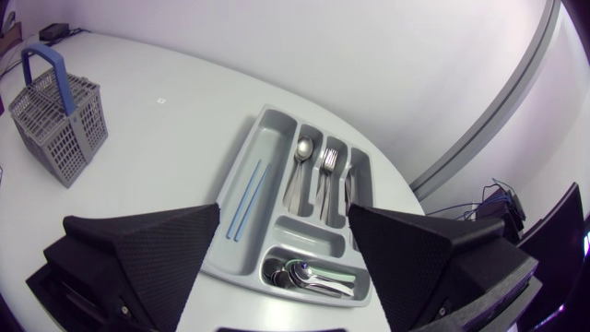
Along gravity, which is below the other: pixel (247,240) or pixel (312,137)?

Pixel (247,240).

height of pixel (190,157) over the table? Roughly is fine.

0 centimetres.

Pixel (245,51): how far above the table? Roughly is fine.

7 centimetres.

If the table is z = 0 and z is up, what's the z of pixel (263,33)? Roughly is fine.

15 centimetres.

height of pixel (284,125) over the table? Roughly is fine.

3 centimetres.

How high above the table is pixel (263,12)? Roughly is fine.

21 centimetres.

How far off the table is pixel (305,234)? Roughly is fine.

2 centimetres.

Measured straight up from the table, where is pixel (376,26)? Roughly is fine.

32 centimetres.

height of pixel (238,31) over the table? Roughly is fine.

13 centimetres.

